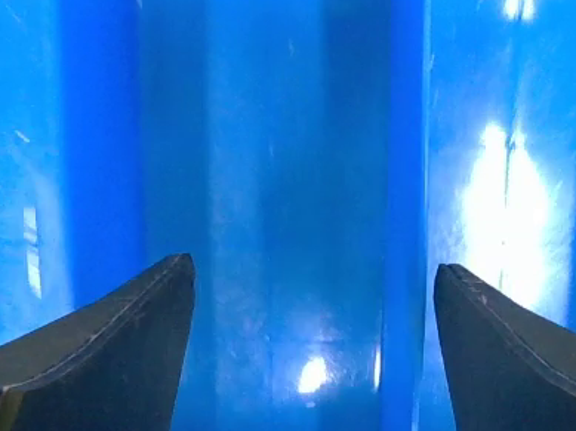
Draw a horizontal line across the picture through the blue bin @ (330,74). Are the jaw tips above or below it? Below.
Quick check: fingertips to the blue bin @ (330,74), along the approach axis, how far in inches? Approximately 2.6 inches.
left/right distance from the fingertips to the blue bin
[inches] 0.2 inches right.
